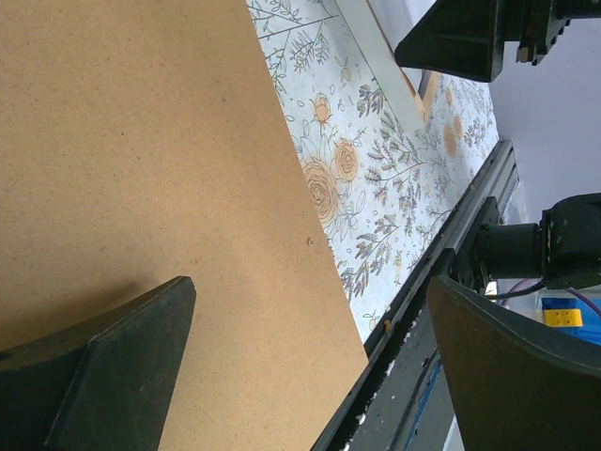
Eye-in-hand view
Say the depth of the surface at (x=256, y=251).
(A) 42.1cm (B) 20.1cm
B
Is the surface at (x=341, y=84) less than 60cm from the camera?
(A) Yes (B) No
A
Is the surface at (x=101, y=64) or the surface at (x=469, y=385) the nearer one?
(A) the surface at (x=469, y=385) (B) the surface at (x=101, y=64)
A
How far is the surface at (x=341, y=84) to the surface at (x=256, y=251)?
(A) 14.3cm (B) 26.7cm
A
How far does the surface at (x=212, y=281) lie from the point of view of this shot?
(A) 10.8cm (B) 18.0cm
B
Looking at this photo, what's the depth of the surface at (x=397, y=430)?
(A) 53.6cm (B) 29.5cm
B
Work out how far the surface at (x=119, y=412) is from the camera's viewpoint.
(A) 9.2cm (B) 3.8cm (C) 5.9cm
A
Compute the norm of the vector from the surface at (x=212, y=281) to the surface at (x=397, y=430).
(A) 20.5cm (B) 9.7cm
A
